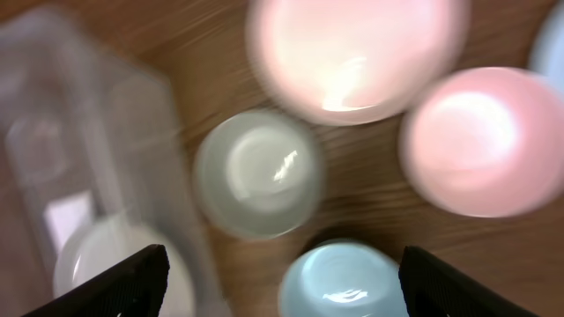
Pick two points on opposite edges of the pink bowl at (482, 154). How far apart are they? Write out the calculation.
Real span ≈ 12.1 cm
Edge pixels: (482, 68), (482, 216)
Span in pixels = 216 - 68 = 148 px
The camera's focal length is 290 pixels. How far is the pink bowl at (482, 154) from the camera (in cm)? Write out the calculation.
Distance from the camera = focal length · real span / span in pixels = 290 · 12.1 / 148 = 23.7 cm
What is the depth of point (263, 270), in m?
0.323
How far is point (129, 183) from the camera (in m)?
0.350
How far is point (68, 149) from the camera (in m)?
0.366
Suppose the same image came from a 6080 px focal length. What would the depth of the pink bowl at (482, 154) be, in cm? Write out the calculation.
Distance from the camera = focal length · real span / span in pixels = 6080 · 12.1 / 148 = 497.1 cm
